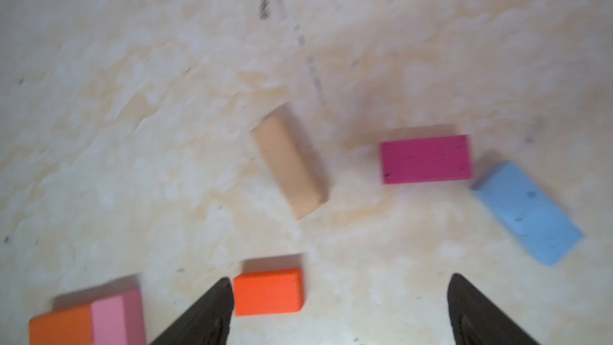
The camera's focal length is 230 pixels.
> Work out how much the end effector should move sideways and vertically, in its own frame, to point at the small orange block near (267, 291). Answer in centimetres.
To line the gripper up with the small orange block near (267, 291) in its own frame, it should move 5.0 centimetres left and 6.7 centimetres down.
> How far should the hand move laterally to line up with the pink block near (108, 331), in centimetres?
Just about 17.6 centimetres left.
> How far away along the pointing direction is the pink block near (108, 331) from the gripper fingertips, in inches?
1.6 inches from the fingertips.
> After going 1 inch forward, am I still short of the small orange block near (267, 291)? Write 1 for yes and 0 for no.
1
